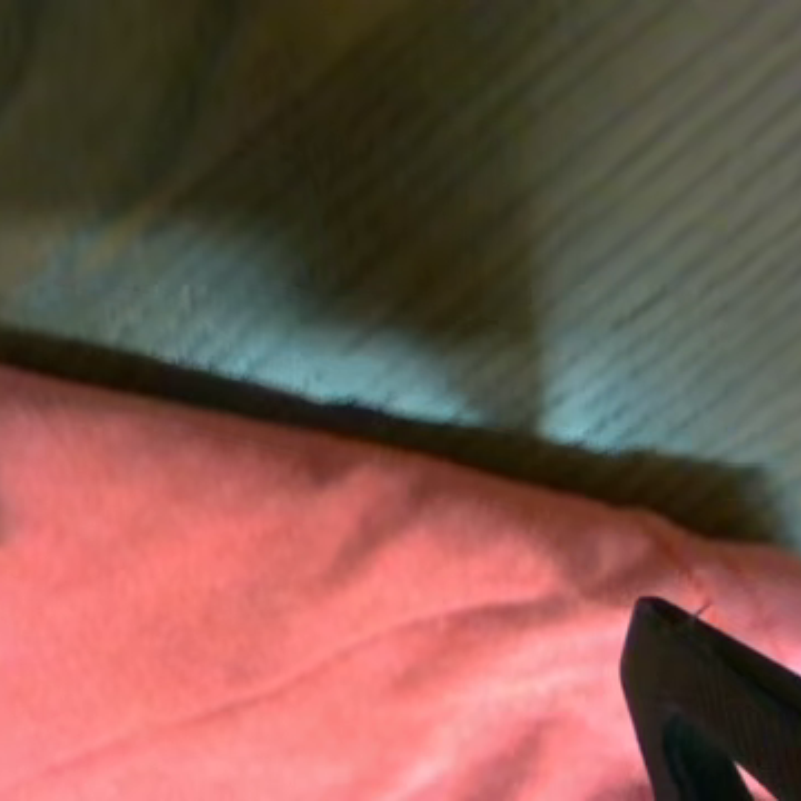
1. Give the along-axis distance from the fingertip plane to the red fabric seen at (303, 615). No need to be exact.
2 centimetres
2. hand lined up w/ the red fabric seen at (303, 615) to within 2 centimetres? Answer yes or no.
yes
